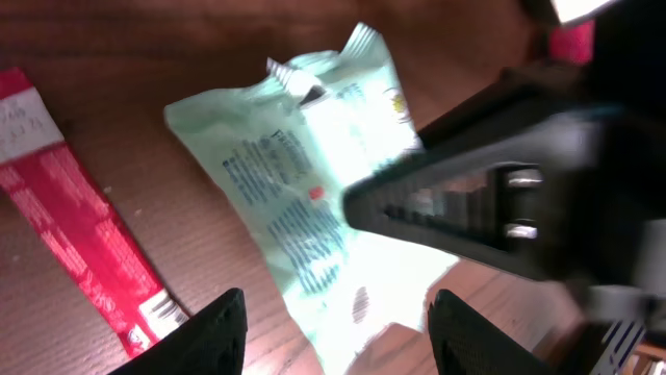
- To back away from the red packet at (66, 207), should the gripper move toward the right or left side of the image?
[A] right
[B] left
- [A] right
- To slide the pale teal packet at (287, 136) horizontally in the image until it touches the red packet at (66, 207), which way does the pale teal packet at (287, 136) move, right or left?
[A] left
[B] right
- [A] left
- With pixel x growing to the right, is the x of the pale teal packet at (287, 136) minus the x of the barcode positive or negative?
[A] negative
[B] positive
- [B] positive
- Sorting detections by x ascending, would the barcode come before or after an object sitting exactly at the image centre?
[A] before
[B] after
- [A] before
